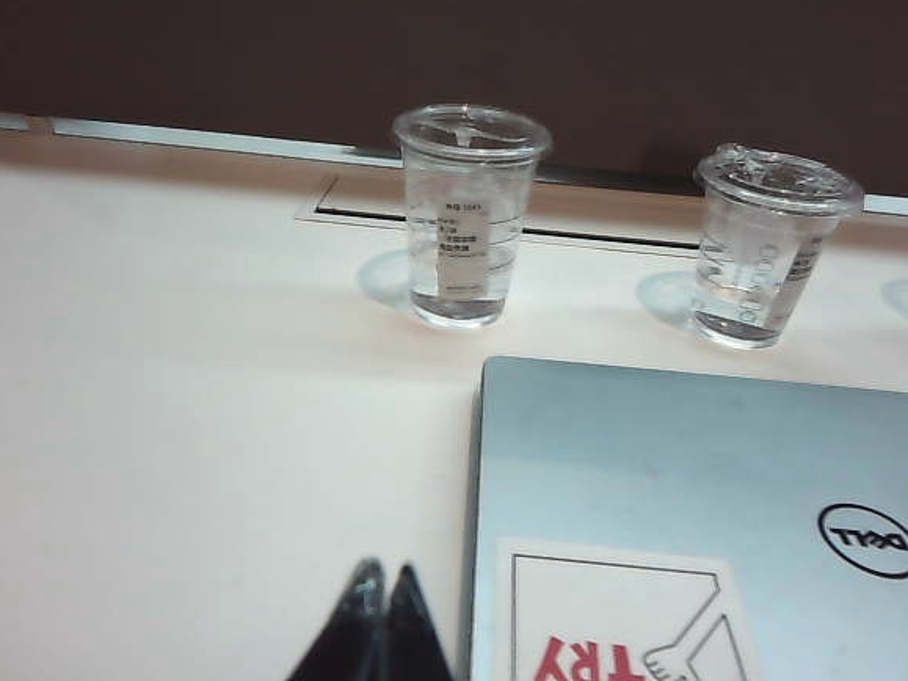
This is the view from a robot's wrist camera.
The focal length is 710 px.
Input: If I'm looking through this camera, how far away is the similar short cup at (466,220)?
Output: 413 mm
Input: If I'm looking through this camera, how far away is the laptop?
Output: 331 mm
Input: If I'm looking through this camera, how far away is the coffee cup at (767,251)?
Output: 423 mm
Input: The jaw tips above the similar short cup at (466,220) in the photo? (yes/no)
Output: no
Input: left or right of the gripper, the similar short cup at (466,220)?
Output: right
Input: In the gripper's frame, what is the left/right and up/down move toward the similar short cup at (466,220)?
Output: right by 11 mm and down by 77 mm
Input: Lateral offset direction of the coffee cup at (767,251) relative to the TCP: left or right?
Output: right
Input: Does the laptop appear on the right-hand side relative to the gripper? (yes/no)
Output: yes
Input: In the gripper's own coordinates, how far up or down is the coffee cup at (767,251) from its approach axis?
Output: down by 97 mm
